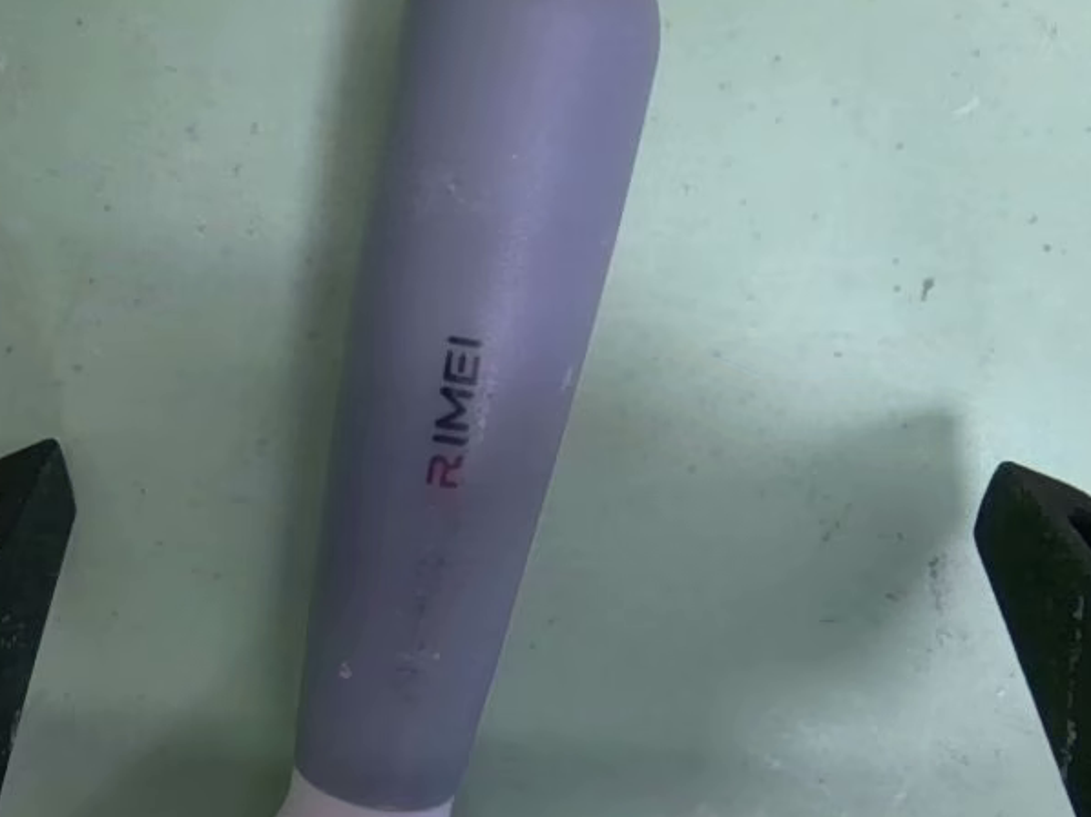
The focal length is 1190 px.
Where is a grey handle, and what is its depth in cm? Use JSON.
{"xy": [528, 24], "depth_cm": 9.1}
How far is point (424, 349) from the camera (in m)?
0.097
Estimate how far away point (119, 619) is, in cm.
11.8
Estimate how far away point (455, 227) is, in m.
0.094
